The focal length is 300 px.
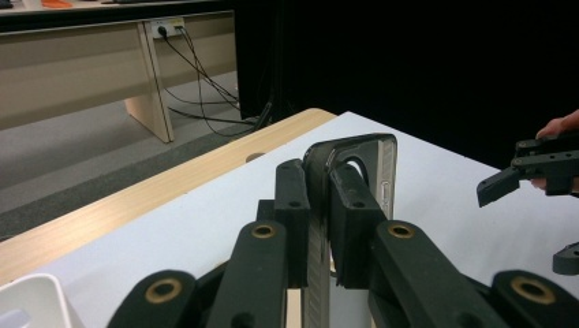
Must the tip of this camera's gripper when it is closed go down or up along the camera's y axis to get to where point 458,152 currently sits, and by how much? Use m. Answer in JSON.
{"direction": "up", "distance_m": 0.050}

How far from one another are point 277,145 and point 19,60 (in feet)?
4.204

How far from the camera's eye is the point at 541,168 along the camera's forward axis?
9.83 inches

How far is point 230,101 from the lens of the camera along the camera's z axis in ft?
7.390

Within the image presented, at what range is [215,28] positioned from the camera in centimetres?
164.8

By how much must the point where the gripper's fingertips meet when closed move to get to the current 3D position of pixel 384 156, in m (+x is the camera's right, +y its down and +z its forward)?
(0.033, -0.011, 0.020)

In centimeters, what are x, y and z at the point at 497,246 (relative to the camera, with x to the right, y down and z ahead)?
(25.5, 10.1, 35.9)

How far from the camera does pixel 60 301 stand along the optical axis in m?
0.192

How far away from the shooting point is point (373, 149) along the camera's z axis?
0.417 feet

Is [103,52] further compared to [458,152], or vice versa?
[103,52]

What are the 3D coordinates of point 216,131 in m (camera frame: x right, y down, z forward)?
(-0.471, -0.211, 1.924)

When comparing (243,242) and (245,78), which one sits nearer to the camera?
(243,242)

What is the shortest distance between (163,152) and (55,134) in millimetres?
765

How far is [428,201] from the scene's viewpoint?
423 mm

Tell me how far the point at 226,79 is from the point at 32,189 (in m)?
1.361

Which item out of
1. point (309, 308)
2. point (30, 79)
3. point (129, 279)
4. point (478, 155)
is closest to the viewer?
point (309, 308)

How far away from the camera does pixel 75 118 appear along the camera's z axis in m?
2.036

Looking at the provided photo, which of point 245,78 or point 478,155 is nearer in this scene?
point 478,155

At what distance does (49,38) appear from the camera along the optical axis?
3.992 ft

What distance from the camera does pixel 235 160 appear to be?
532 mm

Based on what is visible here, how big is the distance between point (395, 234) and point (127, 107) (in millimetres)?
2333

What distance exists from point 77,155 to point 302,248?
6.621 ft

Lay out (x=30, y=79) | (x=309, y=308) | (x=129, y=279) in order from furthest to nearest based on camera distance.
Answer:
(x=30, y=79) > (x=129, y=279) > (x=309, y=308)

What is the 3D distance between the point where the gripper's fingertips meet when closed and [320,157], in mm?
13

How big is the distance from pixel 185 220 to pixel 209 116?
1.788 m

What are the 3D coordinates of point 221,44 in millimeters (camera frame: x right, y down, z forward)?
(-392, -700, 1725)

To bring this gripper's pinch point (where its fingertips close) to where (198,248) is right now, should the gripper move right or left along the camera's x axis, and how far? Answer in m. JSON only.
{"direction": "left", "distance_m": 0.115}
